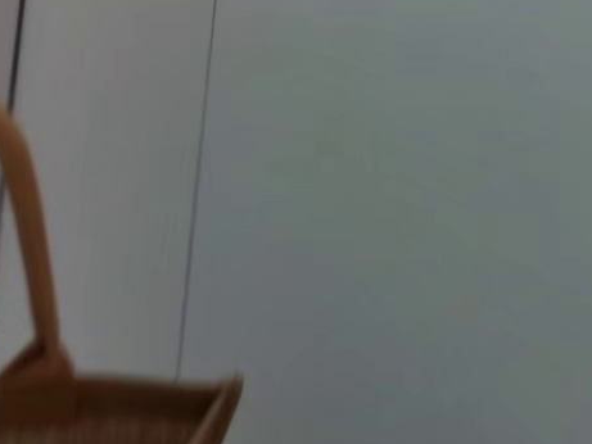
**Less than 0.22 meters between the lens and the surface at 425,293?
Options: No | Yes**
No

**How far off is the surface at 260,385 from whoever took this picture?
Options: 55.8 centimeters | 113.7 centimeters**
55.8 centimeters

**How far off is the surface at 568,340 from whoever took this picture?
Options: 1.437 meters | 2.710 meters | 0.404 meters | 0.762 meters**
0.404 meters

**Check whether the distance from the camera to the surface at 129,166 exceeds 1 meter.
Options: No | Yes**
No

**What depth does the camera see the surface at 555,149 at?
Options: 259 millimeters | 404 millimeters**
404 millimeters

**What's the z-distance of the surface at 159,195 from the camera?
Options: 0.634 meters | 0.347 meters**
0.634 meters

